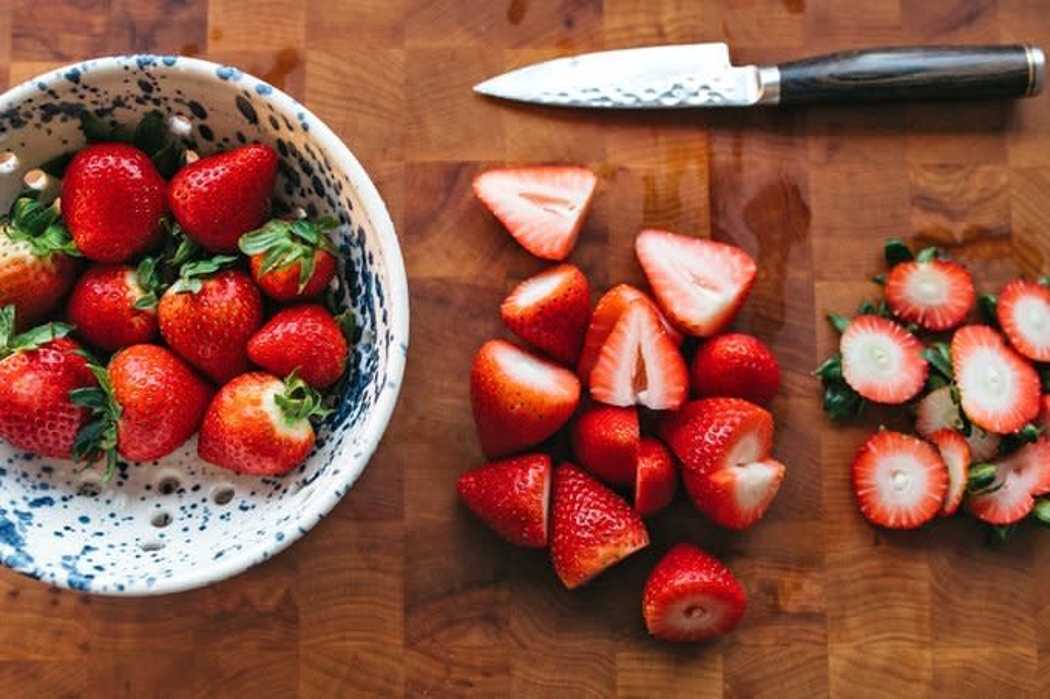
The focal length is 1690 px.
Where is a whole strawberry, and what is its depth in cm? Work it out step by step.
Position in the image: (260, 425)
Endpoints: (198, 446), (320, 403)
Size in the image = sqrt((320 - 198)^2 + (446 - 403)^2) = 129 px
Real size: about 4.4 cm
Distance from the camera = focal length * real size / size in the image = 1690 * 4.4 / 129 = 57.6 cm
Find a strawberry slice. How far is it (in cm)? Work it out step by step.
Position in the image: (590, 526)
Endpoints: (570, 463), (601, 571)
Size in the image = sqrt((601 - 570)^2 + (571 - 463)^2) = 112 px
Real size: about 4.2 cm
Distance from the camera = focal length * real size / size in the image = 1690 * 4.2 / 112 = 63.4 cm
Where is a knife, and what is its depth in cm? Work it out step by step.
Position in the image: (771, 81)
Endpoints: (474, 90), (1039, 71)
Size in the image = sqrt((1039 - 474)^2 + (90 - 71)^2) = 565 px
Real size: about 21.7 cm
Distance from the camera = focal length * real size / size in the image = 1690 * 21.7 / 565 = 64.9 cm
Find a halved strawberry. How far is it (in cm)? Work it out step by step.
Position in the image: (539, 205)
Endpoints: (474, 185), (582, 218)
Size in the image = sqrt((582 - 474)^2 + (218 - 185)^2) = 113 px
Real size: about 4.3 cm
Distance from the camera = focal length * real size / size in the image = 1690 * 4.3 / 113 = 64.3 cm
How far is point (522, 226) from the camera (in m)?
0.645
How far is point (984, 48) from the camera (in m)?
0.650
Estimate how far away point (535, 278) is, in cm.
64.8
